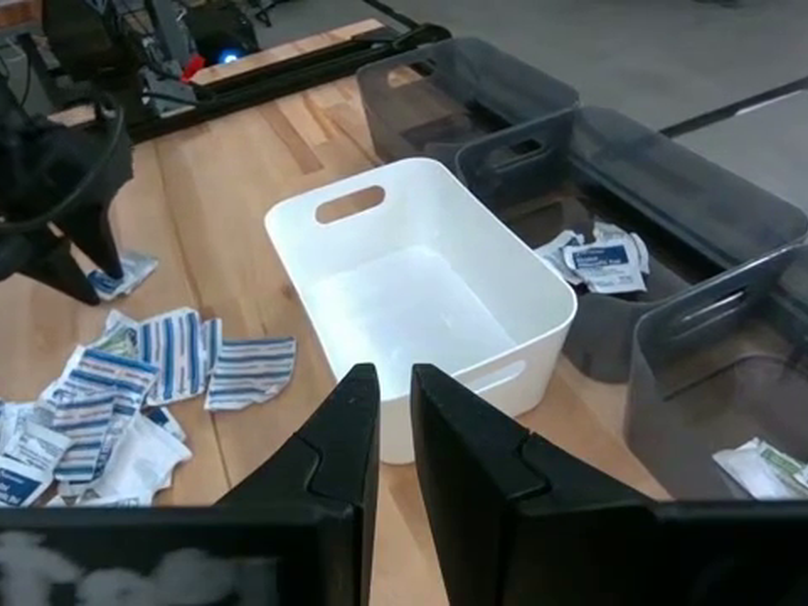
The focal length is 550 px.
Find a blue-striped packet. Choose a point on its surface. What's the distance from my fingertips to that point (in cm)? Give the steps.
Where the fingertips would meet: at (406, 394), depth ~ 10.9 cm
Blue-striped packet: at (253, 367), depth ~ 39.3 cm
Forward = object depth - fingertip depth = 39.3 - 10.9 = 28.4 cm
Right of the fingertips ~ -8.2 cm
Down from the fingertips ~ 2.9 cm
Total distance = sqrt(forward**2 + right**2 + down**2) = sqrt(28.4**2 + (-8.2)**2 + 2.9**2) = 29.7 cm
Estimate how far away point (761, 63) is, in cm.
235.9
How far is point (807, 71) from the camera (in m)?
2.25
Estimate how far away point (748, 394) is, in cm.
32.1
